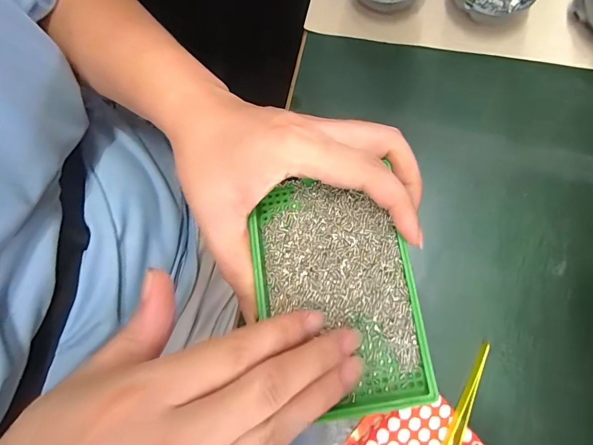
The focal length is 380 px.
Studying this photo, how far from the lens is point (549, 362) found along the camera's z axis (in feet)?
0.822

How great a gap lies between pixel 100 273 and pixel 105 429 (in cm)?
21.2

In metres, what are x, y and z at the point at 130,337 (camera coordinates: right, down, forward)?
(-0.075, 0.052, 0.191)

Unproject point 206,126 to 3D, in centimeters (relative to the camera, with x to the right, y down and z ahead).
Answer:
(-5.1, -5.7, 22.2)

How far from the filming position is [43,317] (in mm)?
326

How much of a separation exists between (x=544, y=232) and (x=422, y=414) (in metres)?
0.157

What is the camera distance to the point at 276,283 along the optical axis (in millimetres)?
231

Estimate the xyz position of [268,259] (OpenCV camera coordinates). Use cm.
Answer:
(-1.6, 2.1, 23.5)

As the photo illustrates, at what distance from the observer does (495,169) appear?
0.277m

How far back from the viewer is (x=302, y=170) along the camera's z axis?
20.1 cm

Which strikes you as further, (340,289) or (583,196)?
(583,196)

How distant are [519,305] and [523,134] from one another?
132 millimetres

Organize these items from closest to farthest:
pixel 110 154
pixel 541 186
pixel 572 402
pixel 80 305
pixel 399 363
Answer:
pixel 399 363, pixel 572 402, pixel 541 186, pixel 80 305, pixel 110 154

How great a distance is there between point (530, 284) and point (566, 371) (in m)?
0.060

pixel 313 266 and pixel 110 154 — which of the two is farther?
pixel 110 154

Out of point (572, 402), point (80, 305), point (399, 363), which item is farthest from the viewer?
point (80, 305)

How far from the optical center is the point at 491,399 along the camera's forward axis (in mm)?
250

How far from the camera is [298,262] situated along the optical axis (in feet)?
0.752

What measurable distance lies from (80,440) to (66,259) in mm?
222

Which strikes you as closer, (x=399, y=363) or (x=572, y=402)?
(x=399, y=363)

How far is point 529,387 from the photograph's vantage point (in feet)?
0.817

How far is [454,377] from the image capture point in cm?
25.6
